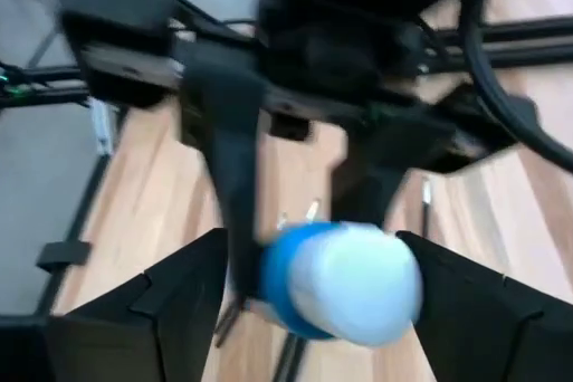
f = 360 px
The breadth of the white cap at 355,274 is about 3.2 cm.
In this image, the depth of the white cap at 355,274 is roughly 8.1 cm.
